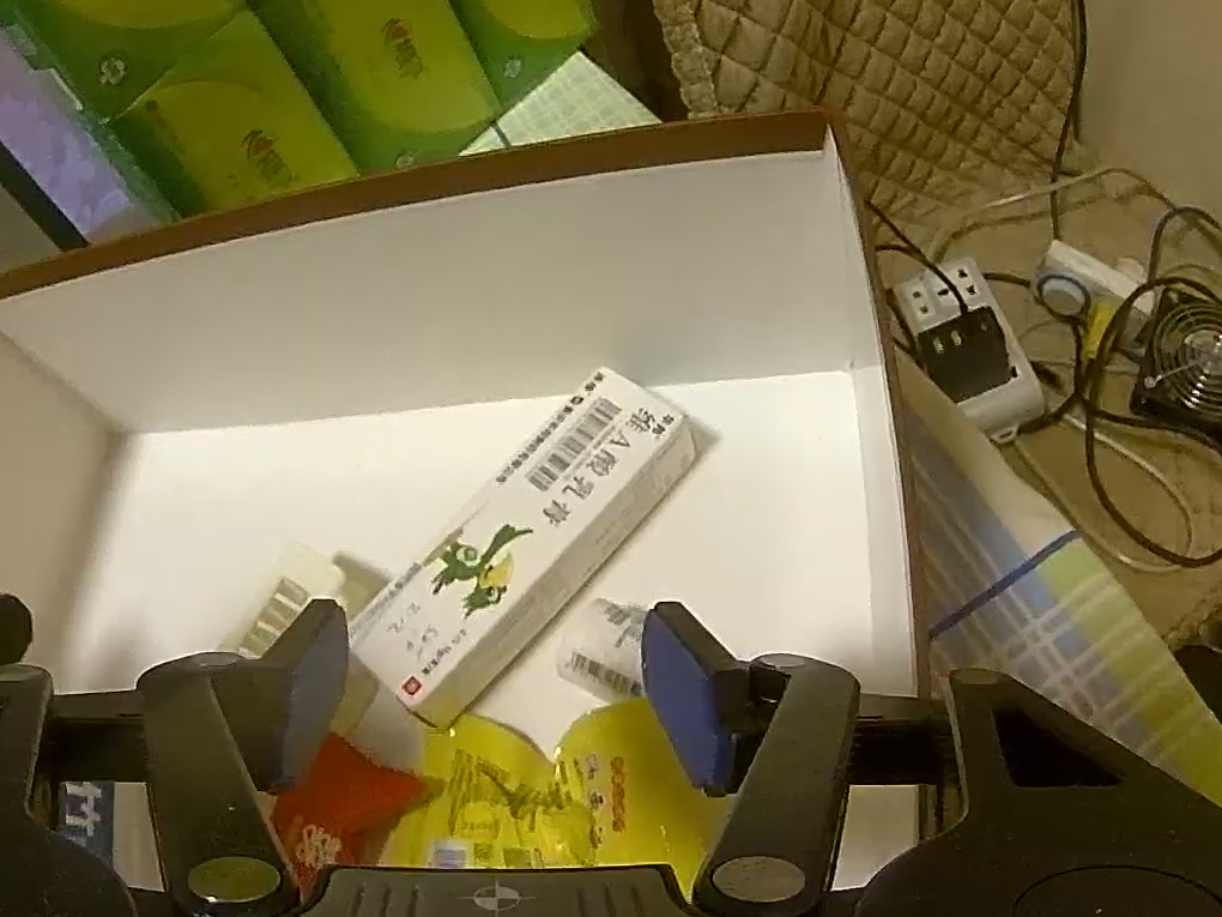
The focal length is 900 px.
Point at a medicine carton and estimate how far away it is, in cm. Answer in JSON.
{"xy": [534, 537], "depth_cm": 27.3}
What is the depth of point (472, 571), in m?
0.273
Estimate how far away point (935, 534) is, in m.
0.258
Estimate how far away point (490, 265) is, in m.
0.277
